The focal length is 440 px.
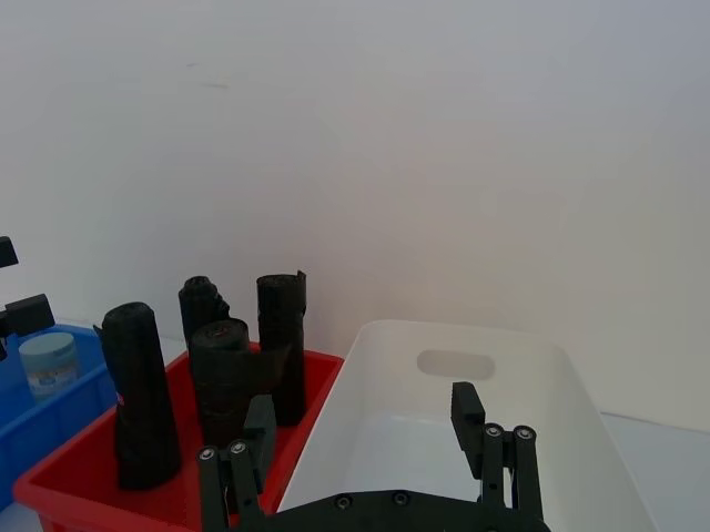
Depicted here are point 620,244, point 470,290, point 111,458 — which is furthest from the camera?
point 470,290

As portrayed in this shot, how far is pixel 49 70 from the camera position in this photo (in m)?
0.567

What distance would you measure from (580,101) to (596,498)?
1.111 feet

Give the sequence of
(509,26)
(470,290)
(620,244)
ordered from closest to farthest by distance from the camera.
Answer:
(509,26)
(620,244)
(470,290)

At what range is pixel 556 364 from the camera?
0.408 metres

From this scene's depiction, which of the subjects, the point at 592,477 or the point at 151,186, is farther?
the point at 151,186

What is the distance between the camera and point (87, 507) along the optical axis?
0.287 metres

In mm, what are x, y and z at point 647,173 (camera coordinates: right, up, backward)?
(280, 89, -412)

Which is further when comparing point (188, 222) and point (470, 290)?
point (188, 222)

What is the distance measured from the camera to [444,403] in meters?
0.469

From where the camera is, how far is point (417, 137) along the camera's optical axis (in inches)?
18.23

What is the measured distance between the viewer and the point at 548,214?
449mm

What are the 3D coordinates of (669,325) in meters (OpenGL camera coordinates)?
(0.329, -0.061, -0.449)

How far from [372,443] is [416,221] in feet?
0.796

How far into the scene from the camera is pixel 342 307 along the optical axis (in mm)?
555

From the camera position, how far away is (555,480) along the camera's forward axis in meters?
0.379

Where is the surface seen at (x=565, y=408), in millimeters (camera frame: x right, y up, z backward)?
(186, -124, -379)

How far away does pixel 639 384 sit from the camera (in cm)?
47.7

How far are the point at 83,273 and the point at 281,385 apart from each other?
1.375 ft

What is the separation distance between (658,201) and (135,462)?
53.5 cm

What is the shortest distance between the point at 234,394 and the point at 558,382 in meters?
0.289

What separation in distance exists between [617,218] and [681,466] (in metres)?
0.248

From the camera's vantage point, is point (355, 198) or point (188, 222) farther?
point (188, 222)
